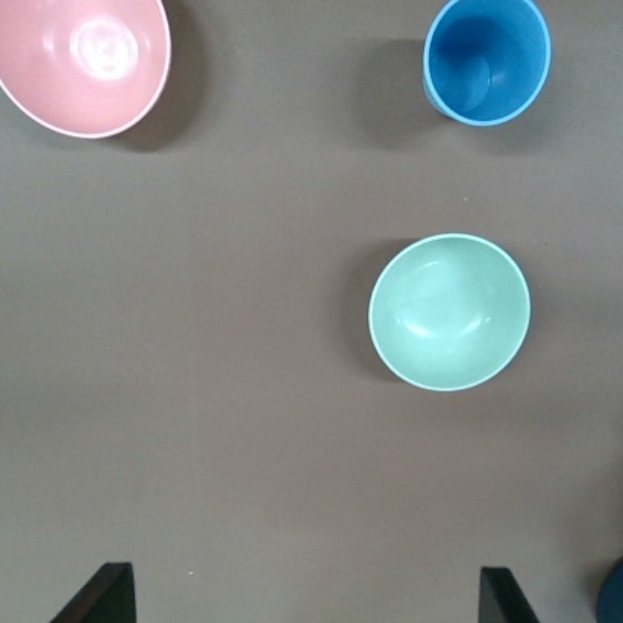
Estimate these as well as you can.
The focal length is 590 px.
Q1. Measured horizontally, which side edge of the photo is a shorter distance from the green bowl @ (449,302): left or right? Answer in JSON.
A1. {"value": "right"}

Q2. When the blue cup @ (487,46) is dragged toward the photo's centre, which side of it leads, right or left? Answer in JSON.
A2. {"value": "left"}

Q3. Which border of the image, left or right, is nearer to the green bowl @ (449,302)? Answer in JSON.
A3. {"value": "right"}

